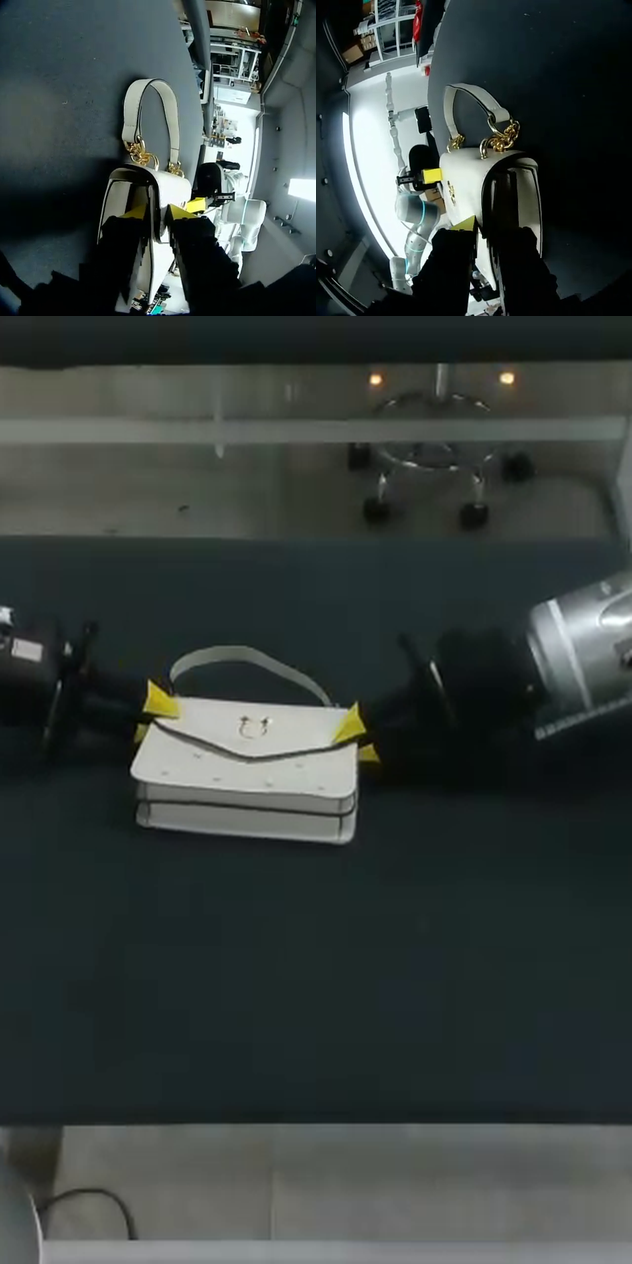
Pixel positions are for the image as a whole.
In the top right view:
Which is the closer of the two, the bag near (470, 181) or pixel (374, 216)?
The bag near (470, 181).
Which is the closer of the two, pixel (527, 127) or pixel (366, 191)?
Pixel (527, 127).
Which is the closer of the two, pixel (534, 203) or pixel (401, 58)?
Pixel (534, 203).
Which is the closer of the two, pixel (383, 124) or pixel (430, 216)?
Pixel (430, 216).
